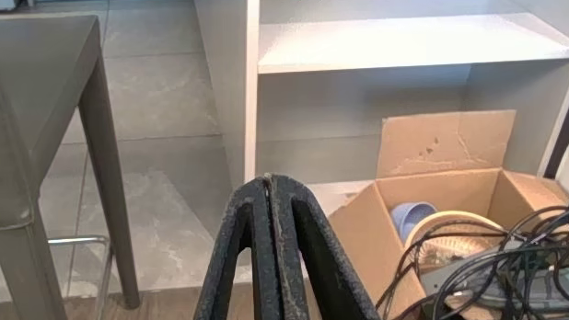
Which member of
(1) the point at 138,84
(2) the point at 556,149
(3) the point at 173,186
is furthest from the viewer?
(1) the point at 138,84

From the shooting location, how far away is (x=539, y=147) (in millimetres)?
1184

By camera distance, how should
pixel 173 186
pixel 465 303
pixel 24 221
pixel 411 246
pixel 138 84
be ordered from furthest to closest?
1. pixel 138 84
2. pixel 173 186
3. pixel 411 246
4. pixel 465 303
5. pixel 24 221

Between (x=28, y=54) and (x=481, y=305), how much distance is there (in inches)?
24.06

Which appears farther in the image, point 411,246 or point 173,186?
point 173,186

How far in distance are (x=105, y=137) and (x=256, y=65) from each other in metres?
0.259

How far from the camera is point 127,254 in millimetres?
1027

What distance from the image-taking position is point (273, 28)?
3.608ft

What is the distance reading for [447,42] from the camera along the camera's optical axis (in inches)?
41.87

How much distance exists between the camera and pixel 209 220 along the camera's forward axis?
1352mm

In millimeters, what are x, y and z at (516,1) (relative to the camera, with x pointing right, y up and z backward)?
(445, 303, -1238)

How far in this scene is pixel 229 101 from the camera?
1.241m

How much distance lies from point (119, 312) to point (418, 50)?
71.7 centimetres

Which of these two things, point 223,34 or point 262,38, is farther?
point 223,34

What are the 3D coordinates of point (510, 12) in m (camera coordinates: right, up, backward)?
(0.420, 0.273, -1.199)

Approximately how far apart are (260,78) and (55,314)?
33.93 inches

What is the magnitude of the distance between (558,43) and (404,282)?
503mm

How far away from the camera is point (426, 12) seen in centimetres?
119.2

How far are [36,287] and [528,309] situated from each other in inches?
21.14

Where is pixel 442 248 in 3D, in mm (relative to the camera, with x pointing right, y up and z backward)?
(262, -152, -1021)

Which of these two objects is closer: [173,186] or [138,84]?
[173,186]

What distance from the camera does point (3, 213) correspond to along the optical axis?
480mm

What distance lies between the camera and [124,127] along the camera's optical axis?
5.558 ft
